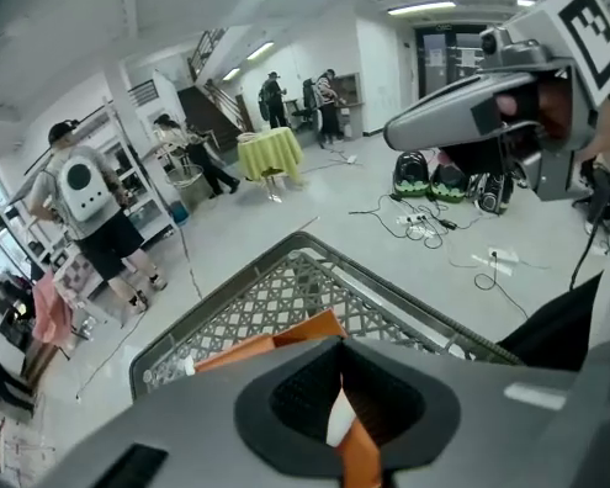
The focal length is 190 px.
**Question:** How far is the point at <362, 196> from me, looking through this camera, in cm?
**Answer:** 183 centimetres

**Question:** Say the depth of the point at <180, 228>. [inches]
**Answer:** 100 inches

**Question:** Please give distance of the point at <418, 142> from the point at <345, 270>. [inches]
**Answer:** 13 inches

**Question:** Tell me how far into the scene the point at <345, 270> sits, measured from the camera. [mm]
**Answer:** 408 millimetres

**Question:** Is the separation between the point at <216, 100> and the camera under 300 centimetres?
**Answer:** no

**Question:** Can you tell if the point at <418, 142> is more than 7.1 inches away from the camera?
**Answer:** no

